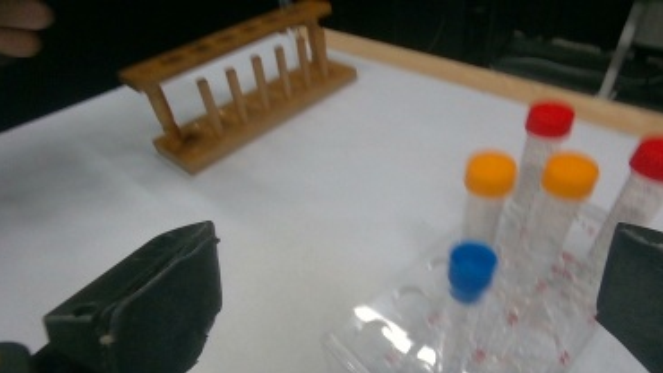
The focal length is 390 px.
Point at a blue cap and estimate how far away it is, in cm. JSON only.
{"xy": [473, 262], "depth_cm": 13.1}
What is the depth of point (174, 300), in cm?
6.9
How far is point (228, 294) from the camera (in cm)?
26.9
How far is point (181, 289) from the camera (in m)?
0.071
